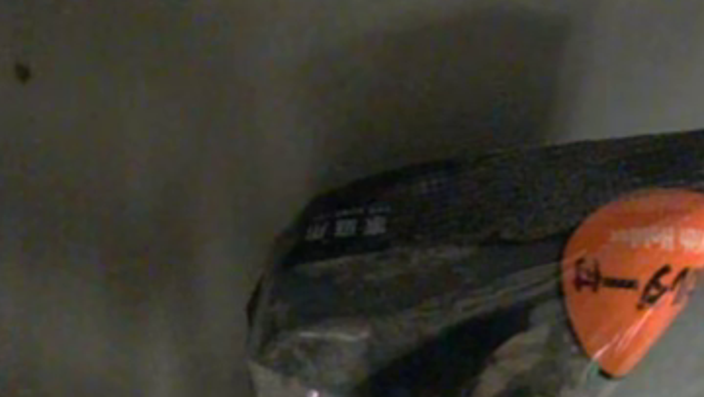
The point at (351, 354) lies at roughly 0.07 m from the camera.
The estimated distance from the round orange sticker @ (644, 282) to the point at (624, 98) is 0.03 m.
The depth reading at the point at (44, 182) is 0.10 m.
